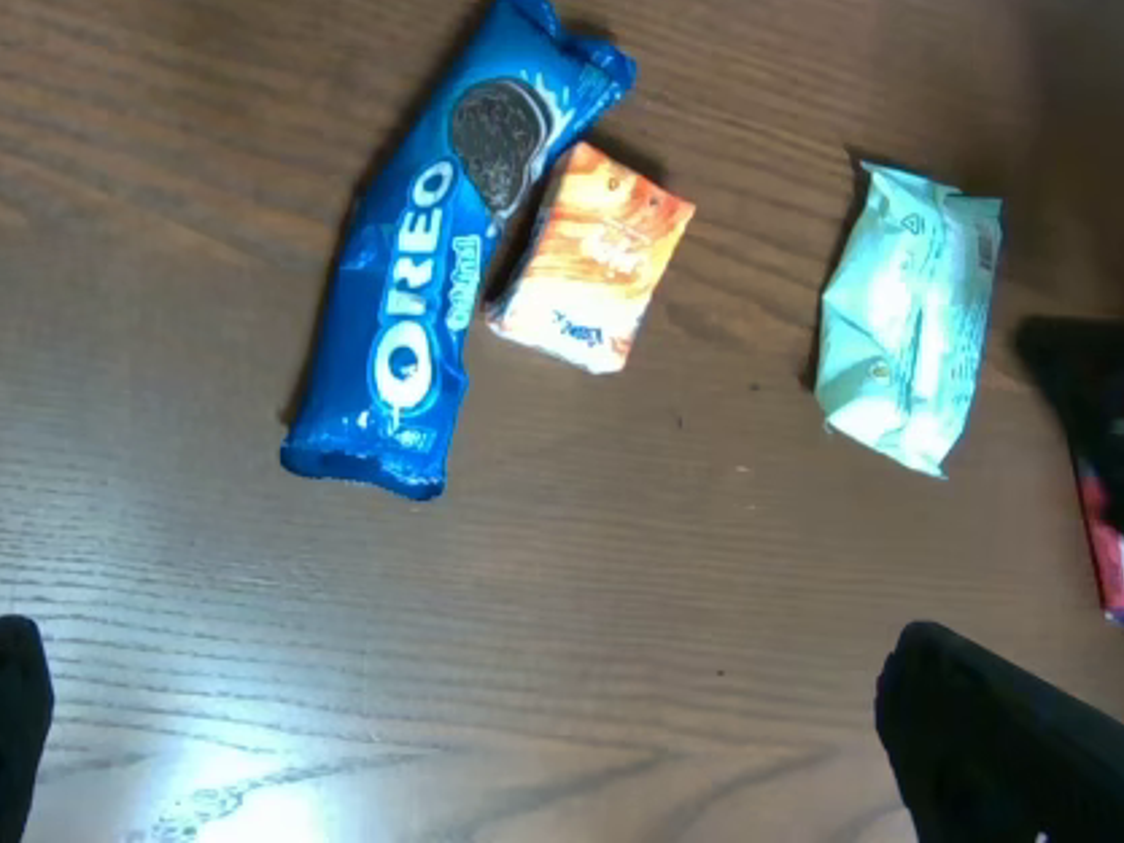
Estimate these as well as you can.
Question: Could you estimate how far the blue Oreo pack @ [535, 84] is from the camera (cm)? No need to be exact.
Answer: 30 cm

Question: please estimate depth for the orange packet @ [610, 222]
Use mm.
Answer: 314 mm

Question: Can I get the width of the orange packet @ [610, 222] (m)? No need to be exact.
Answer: 0.05 m

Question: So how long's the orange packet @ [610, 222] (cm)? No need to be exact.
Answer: 7 cm

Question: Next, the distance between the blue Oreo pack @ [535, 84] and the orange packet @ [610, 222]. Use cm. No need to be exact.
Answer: 5 cm

